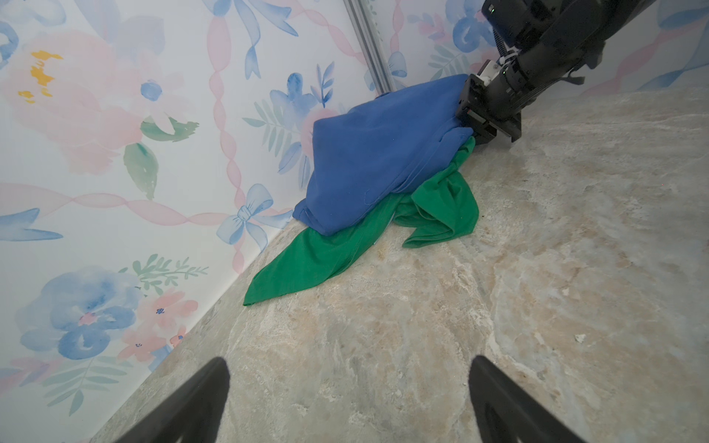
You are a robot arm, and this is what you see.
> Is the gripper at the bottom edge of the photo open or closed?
Open
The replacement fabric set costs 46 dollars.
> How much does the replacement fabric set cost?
46 dollars
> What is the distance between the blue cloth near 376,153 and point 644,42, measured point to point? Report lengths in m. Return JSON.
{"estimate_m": 0.427}
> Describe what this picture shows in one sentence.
A blue cloth and a green cloth lie on a beige stone-patterned surface beside a wall with a pastel floral and ribbon pattern, with a dark robotic-looking device touching the blue cloth.
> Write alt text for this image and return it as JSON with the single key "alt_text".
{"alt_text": "Wrist camera view of blue and green fabric on a mottled beige surface next to a floral-patterned wall, with a dark mechanical arm at the top"}
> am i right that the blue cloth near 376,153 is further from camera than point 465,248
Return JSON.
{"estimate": true}
